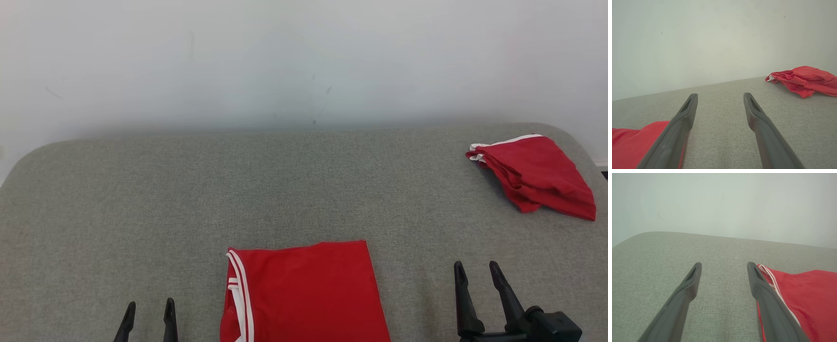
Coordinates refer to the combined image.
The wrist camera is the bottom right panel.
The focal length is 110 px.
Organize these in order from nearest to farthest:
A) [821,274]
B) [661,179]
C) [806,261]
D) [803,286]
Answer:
[803,286]
[821,274]
[806,261]
[661,179]

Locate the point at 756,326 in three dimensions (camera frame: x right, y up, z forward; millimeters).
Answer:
(51, -108, 172)

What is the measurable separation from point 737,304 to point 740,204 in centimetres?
51.8

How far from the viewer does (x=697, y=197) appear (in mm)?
553

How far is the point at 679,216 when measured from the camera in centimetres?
58.9

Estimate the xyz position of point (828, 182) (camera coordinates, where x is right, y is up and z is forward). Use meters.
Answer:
(0.500, 0.361, 0.532)

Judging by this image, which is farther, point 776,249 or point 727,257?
point 776,249

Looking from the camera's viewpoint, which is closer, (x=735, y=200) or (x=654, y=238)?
(x=654, y=238)

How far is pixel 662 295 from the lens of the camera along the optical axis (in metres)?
0.198

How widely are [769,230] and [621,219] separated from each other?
801mm

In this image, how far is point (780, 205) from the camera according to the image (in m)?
0.581

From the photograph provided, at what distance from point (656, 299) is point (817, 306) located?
0.274m

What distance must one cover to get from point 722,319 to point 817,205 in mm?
733

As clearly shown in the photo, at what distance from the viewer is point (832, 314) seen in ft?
0.557

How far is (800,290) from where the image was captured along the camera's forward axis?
0.679 feet

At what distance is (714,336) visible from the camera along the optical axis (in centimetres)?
15.7

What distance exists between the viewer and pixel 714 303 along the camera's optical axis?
19.5cm
